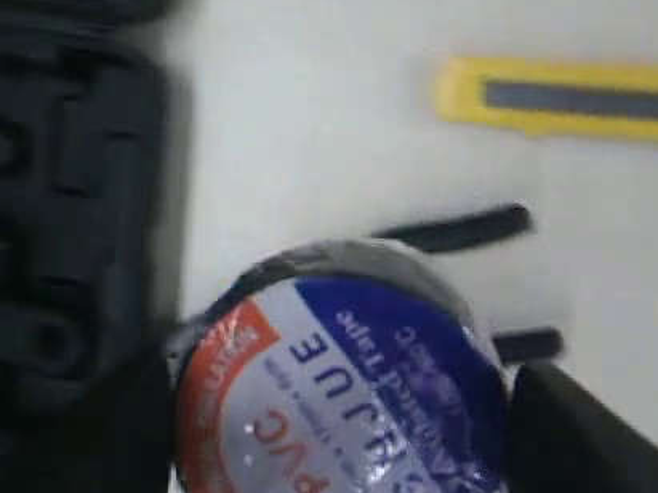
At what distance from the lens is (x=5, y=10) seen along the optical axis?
0.897 ft

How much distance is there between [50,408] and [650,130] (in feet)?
0.784

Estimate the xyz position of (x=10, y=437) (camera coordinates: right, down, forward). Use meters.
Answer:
(-0.117, 0.070, 0.293)

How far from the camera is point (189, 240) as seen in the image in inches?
11.81

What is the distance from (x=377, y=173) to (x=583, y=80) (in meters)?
0.077

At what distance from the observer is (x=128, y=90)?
287 mm

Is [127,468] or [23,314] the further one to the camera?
[23,314]

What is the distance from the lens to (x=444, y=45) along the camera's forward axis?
10.98 inches

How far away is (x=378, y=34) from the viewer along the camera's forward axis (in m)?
0.282

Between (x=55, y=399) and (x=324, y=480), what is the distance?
0.210 meters

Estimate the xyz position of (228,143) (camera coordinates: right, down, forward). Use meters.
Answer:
(-0.038, -0.039, 0.294)

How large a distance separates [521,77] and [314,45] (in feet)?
0.244

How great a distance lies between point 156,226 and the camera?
28.6cm

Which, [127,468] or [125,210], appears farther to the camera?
[125,210]

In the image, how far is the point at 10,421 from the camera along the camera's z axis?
29.9 centimetres

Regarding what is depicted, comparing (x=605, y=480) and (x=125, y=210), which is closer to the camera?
(x=605, y=480)

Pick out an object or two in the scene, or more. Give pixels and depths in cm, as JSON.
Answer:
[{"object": "pliers", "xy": [455, 232], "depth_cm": 27.0}, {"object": "PVC tape roll", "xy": [346, 418], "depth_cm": 11.8}, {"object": "utility knife", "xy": [633, 108], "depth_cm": 26.6}]

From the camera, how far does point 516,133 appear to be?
0.279 metres
